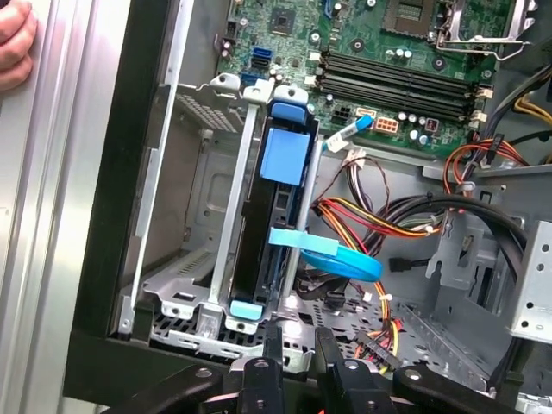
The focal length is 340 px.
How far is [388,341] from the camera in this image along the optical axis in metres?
0.171

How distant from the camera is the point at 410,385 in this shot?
3.94 inches

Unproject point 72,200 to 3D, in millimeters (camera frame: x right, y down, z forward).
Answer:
(-206, -11, 342)

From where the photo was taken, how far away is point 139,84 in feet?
0.522

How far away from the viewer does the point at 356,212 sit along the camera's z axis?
0.260 meters

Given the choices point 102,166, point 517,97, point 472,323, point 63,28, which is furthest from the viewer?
point 63,28

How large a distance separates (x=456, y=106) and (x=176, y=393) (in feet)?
1.033

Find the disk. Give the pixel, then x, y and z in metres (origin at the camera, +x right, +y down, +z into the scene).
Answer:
[268,227], at (-0.004, 0.008, 0.182)

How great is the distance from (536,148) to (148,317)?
0.360m

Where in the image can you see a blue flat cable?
(337, 261)

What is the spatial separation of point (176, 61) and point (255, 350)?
14.8 cm

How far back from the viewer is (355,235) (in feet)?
0.860

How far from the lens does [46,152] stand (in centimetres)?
33.8

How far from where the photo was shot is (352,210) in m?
0.261

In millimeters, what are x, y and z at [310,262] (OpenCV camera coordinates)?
(23, 34, 230)

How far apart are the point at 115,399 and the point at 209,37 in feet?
0.848

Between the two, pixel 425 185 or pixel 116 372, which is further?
pixel 425 185

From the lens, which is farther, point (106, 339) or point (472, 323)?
point (472, 323)

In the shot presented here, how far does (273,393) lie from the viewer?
94mm
